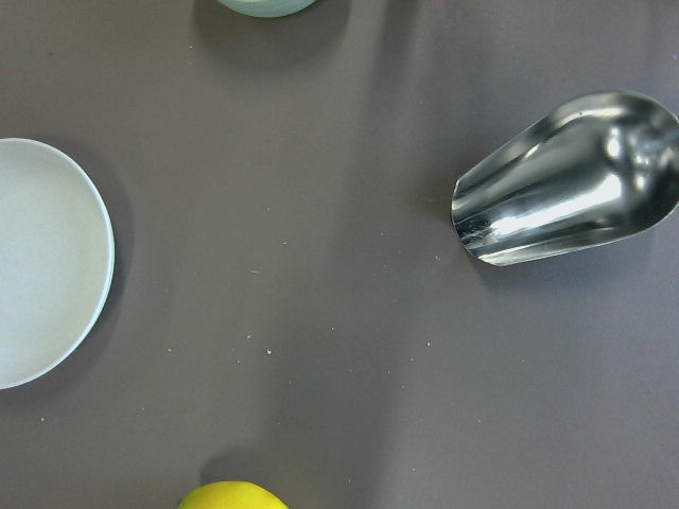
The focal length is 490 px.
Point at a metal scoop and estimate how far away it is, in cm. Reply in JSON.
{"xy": [568, 180], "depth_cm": 32.6}
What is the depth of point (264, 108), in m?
0.393
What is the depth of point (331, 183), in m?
0.376
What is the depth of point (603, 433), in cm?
32.4
